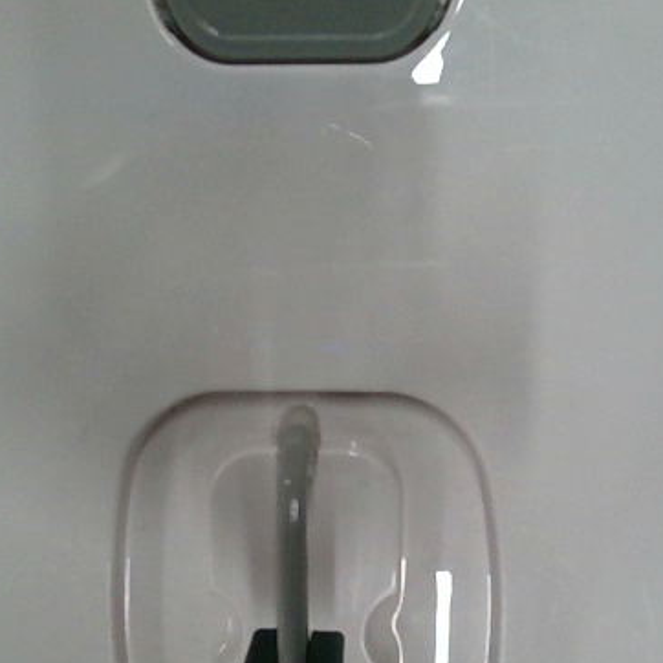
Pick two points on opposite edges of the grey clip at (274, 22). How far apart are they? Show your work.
Real size ≈ 6.0 cm
Edge pixels: (163, 22), (440, 22)
Size in the image = 440 - 163 = 277 px
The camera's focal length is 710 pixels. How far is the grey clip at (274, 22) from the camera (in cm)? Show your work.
Distance from the camera = focal length × real size / size in the image = 710 × 6.0 / 277 = 15.4 cm
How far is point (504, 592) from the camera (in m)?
0.18
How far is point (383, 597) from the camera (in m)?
0.18
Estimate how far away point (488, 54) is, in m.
0.15
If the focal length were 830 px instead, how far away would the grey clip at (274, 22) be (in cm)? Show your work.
Distance from the camera = focal length × real size / size in the image = 830 × 6.0 / 277 = 18.0 cm
